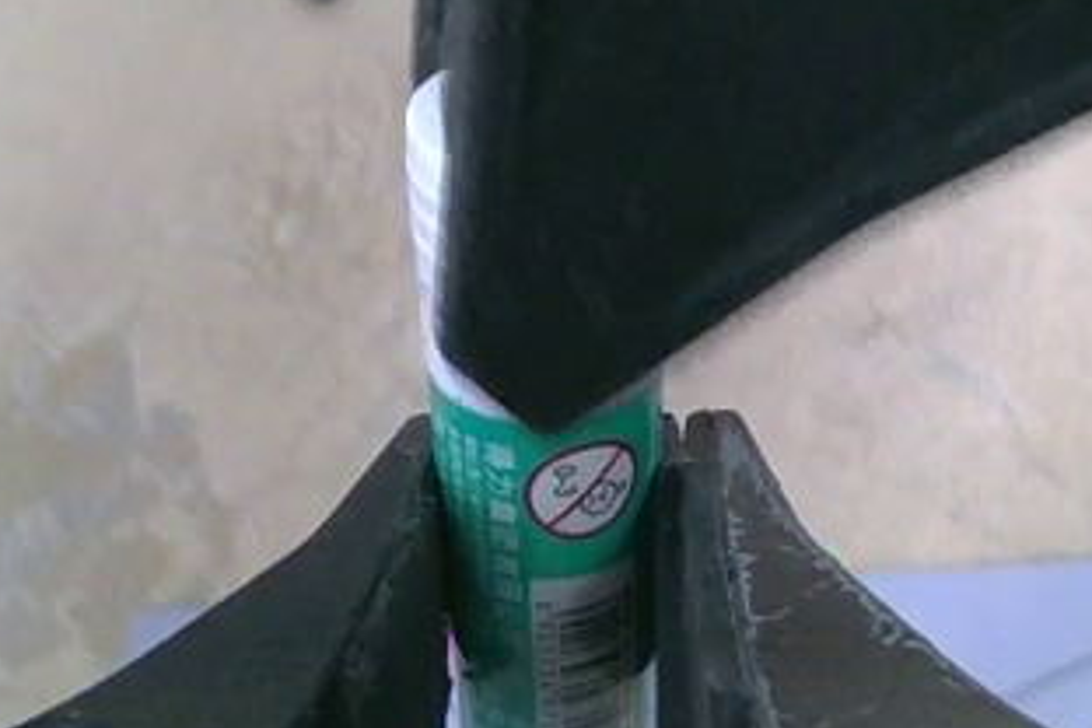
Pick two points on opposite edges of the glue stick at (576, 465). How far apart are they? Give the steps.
True span ≈ 1.8 cm
Edges: (442, 479), (654, 458)
Span in the image = √((654 - 442)² + (479 - 458)²) = 213 px
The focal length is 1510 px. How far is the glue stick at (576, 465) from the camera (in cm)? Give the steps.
Distance from the camera = focal length × true span / span in the image = 1510 × 1.8 / 213 = 12.8 cm
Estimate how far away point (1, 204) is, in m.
0.392
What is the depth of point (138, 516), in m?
0.349
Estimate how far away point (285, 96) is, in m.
0.407
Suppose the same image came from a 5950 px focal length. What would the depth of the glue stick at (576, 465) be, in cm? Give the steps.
Distance from the camera = focal length × true span / span in the image = 5950 × 1.8 / 213 = 50.3 cm
